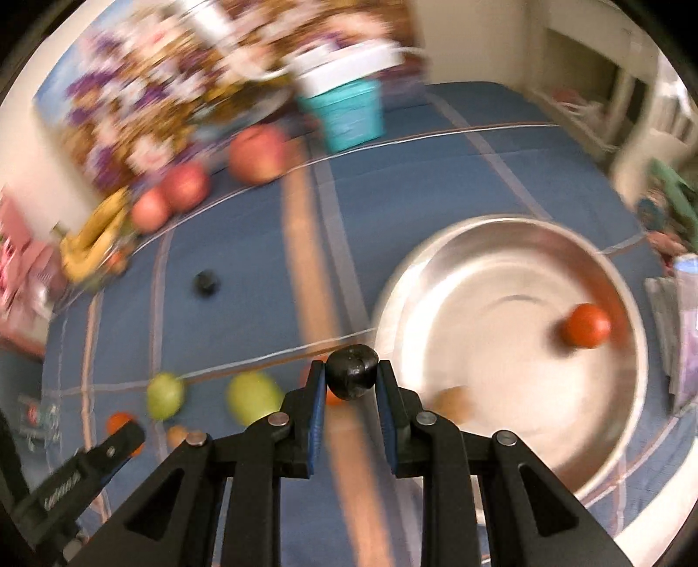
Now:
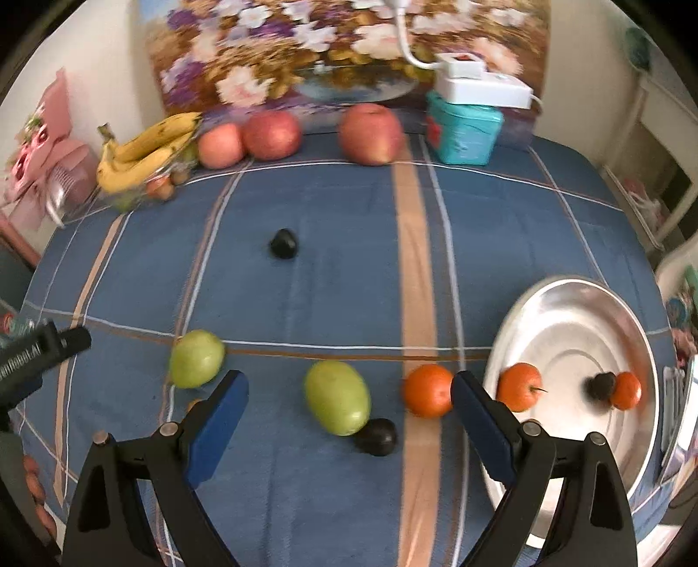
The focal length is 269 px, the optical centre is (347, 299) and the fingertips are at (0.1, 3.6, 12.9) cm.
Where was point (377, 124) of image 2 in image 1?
[256, 146]
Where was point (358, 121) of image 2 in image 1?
[240, 151]
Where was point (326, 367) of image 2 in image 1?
[240, 380]
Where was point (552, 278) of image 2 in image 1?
[442, 232]
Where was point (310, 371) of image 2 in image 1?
[229, 385]
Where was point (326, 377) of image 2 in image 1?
[240, 387]
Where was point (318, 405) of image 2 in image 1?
[238, 411]
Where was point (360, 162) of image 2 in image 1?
[256, 184]
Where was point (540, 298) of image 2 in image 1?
[433, 258]
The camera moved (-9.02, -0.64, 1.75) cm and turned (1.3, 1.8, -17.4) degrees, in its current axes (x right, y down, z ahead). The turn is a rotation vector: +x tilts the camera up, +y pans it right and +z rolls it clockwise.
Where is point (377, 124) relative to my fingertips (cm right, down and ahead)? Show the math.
Same point in image 1: (256, 146)
Lens distortion: too large to triangulate
Estimated depth: about 24.5 cm
Right of the camera: about 3.2 cm
Down from the camera: about -18.9 cm
From the fingertips = (right, down, depth) - fingertips = (3.2, -18.9, 24.5) - (0.1, 3.6, 12.9) = (3.1, -22.5, 11.6) cm
Between the fingers? no
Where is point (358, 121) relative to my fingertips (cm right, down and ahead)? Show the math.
Same point in image 1: (240, 151)
Lens distortion: too large to triangulate
Estimated depth: about 24.7 cm
Right of the camera: about 1.2 cm
Down from the camera: about -19.4 cm
From the fingertips = (right, down, depth) - fingertips = (1.2, -19.4, 24.7) - (0.1, 3.6, 12.9) = (1.1, -23.0, 11.8) cm
Between the fingers? no
